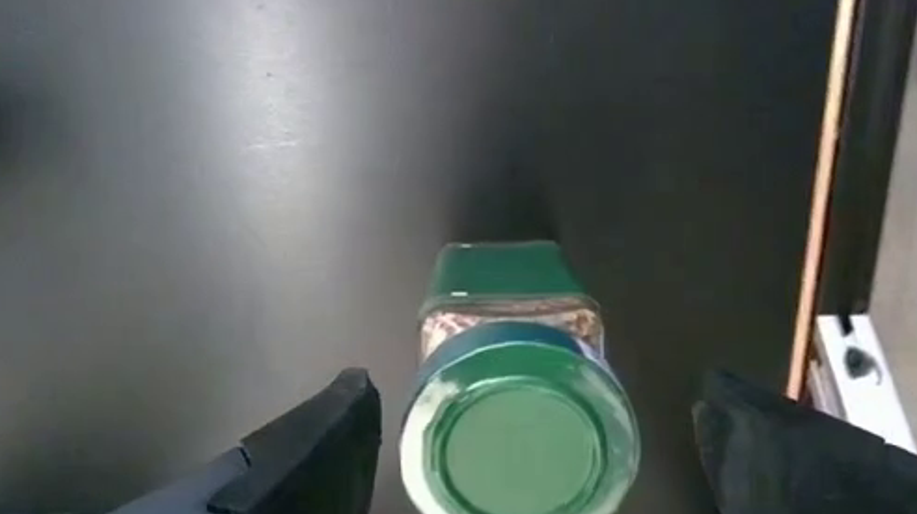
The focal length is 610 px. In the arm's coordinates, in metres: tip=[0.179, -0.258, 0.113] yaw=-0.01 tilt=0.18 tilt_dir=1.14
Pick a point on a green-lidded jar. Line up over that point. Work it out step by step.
Green-lidded jar: at (519, 436)
Spot straight below the gripper: (536, 400)
Error right in the image ≈ -0.004 m
Error up in the image ≈ -0.005 m
Image right, in the arm's axes = (cos(yaw), sin(yaw)) = (cos(-0.01), sin(-0.01)) = (1.000, -0.010)
Image up, in the arm's axes = (-sin(yaw), cos(yaw)) = (0.010, 1.000)
Move = error right × image right + error up × image up = -0.004 × (1.000, -0.010) + (-0.005) × (0.010, 1.000) = (-0.004, -0.005) m
Target = tip + move = (0.179, -0.258) + (-0.004, -0.005) = (0.175, -0.263) m
Length of the move = √((-0.004)² + (-0.005)²) = 0.006 m
Lined up to begin with (within 0.02 m)? 0.006 < 0.02, so yes
